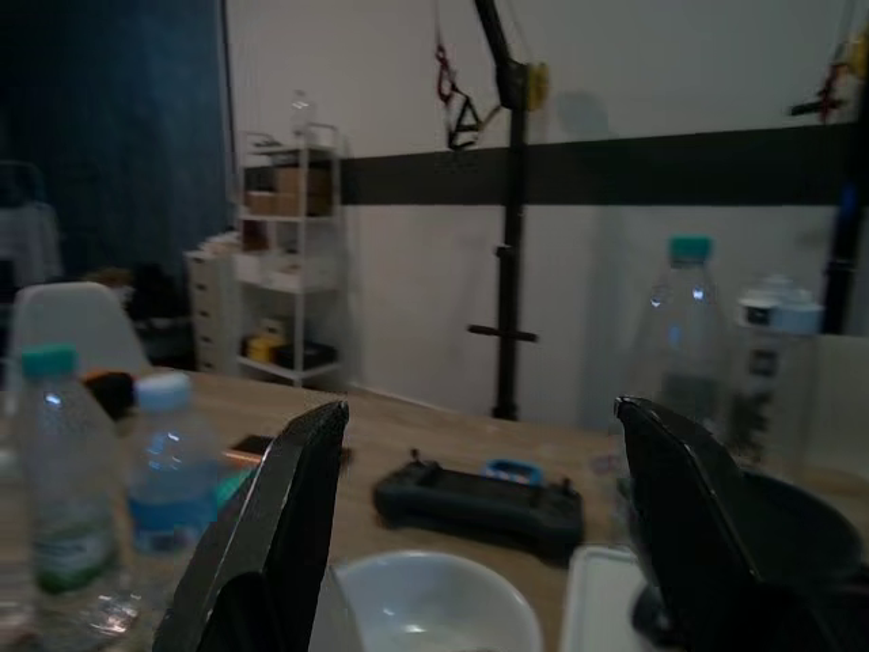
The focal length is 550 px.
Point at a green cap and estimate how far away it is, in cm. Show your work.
Position in the image: (686, 247)
Edge pixels: (670, 249), (710, 249)
Size in pixels = 710 - 670 = 40 px
Real size ~ 2.7 cm
Depth = focal length * real size / size in pixels = 550 * 2.7 / 40 = 37.1 cm
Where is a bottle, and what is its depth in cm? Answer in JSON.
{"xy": [61, 431], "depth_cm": 33.2}
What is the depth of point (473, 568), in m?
0.40
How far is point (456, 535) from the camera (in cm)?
51.9
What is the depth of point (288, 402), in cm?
88.6
